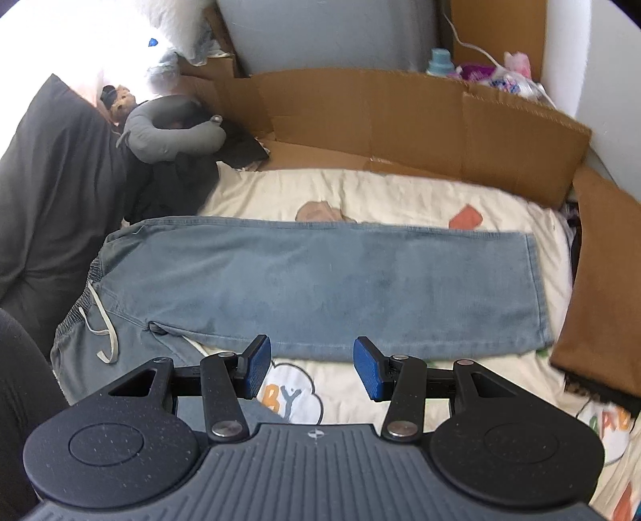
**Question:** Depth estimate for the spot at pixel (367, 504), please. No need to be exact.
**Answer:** 4 centimetres

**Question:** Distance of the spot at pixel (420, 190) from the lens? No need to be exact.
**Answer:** 56 centimetres

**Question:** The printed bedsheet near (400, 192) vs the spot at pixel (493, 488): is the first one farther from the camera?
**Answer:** yes

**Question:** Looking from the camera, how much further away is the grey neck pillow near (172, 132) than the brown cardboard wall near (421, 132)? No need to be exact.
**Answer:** 10 centimetres

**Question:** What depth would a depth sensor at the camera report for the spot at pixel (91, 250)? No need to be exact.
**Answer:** 62 centimetres

